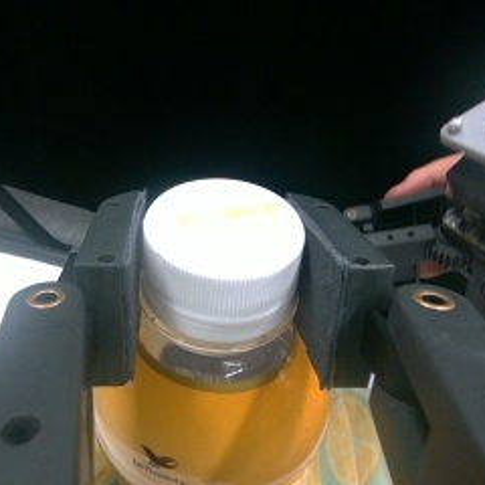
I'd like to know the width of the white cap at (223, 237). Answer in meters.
0.031 meters.
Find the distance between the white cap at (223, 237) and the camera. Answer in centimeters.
9.2 centimeters.
